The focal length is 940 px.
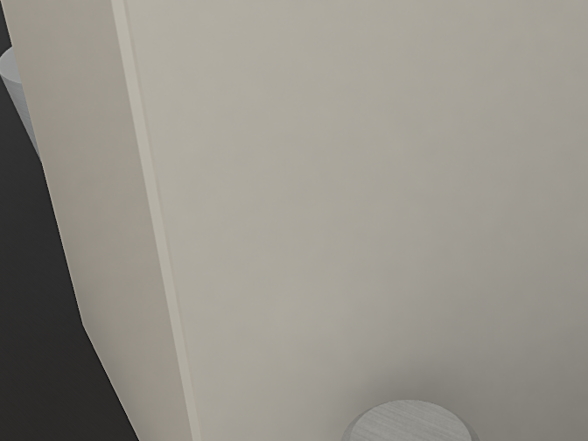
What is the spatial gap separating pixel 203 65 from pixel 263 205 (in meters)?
0.060

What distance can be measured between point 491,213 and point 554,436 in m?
0.162

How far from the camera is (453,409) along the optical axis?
438 millimetres

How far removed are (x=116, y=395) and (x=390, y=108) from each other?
31.3cm

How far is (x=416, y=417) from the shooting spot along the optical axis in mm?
361

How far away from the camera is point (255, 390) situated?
37.3 centimetres

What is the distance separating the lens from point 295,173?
330 mm

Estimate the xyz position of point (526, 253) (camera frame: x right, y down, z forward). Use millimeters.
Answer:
(99, 14, 407)

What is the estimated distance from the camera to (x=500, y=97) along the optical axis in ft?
1.169

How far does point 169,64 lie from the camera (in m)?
0.288

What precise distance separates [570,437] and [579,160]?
173 mm

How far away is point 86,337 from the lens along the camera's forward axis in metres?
0.621

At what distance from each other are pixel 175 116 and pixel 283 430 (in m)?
0.156

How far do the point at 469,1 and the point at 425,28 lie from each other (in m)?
0.019

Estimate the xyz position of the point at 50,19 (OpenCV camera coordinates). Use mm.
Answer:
(-99, -81, 379)

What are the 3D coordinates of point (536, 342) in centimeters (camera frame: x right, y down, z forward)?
(11.3, 5.7, 44.2)

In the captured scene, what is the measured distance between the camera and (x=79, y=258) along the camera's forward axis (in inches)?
21.12

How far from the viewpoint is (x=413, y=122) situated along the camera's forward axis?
0.343 m
